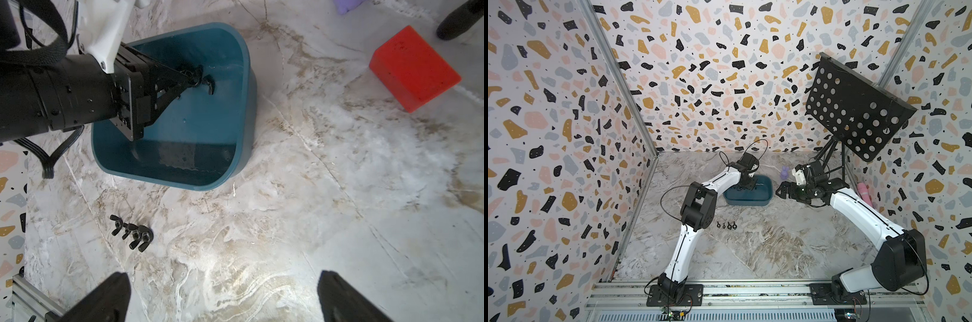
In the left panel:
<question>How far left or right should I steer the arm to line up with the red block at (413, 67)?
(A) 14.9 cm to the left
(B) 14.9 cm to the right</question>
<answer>B</answer>
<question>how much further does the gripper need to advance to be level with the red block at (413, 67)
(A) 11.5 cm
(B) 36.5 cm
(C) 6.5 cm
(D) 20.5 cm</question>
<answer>A</answer>
